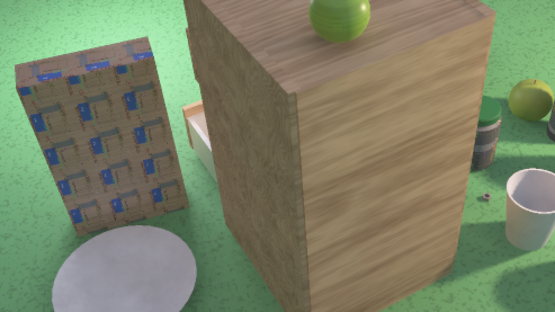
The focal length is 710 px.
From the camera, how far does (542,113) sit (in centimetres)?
123.7

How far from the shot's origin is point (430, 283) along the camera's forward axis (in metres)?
1.030

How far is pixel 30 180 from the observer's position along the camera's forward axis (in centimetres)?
125.8

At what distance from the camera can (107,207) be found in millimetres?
1128

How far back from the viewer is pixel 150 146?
1073 millimetres

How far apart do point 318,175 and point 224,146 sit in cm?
23.9

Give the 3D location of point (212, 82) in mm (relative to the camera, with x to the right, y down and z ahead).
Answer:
(-82, -92, 893)

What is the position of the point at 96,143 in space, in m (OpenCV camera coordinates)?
(-0.265, -0.018, 1.040)

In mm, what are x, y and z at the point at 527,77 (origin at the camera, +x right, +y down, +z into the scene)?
(489, -154, 1371)

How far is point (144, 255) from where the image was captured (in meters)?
1.109

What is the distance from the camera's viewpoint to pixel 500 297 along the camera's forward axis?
100.6 cm

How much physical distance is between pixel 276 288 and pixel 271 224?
151mm

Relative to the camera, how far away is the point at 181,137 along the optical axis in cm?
131.3

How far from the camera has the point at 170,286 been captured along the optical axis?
1.057 m
